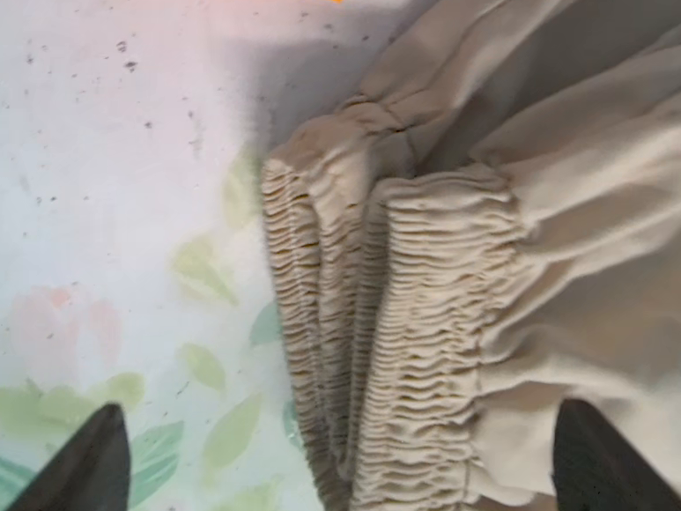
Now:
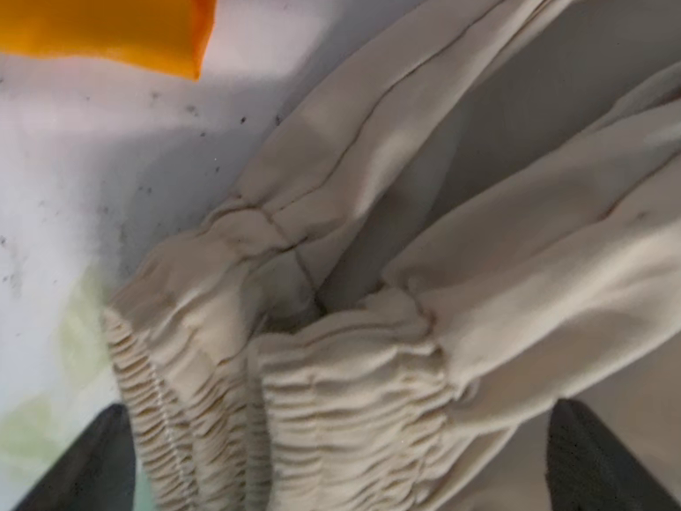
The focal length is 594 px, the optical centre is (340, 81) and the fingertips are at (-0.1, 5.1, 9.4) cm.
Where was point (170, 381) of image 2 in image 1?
[317, 209]
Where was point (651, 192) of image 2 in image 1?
out of view
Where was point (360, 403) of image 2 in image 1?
[455, 227]
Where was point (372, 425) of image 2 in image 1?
[462, 244]
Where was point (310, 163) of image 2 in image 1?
[418, 70]
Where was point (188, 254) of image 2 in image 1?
[329, 126]
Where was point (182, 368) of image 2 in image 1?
[326, 202]
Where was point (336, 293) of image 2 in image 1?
[435, 165]
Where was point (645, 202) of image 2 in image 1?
[676, 105]
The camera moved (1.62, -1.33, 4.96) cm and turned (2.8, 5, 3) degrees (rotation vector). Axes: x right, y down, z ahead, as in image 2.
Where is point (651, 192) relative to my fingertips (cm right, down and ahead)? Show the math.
Same point in image 1: out of view, so can't triangulate
Estimated depth ≈ 13.5 cm
Right of the camera ≈ 7.1 cm
Down from the camera ≈ 2.3 cm
From the fingertips = (right, down, depth) − fingertips = (7.1, 2.3, 13.5) − (-0.1, 5.1, 9.4) = (7.2, -2.8, 4.1) cm
If I closed now, would that point be between the fingertips? no
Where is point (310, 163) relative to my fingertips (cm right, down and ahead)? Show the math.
Same point in image 1: (418, 70)
Lens distortion: small, but non-square pixels can throw off triangulation
Estimated depth ≈ 14.8 cm
Right of the camera ≈ -0.7 cm
Down from the camera ≈ 1.9 cm
From the fingertips = (right, down, depth) − fingertips = (-0.7, 1.9, 14.8) − (-0.1, 5.1, 9.4) = (-0.6, -3.2, 5.4) cm
If I closed now, would that point be between the fingertips? no
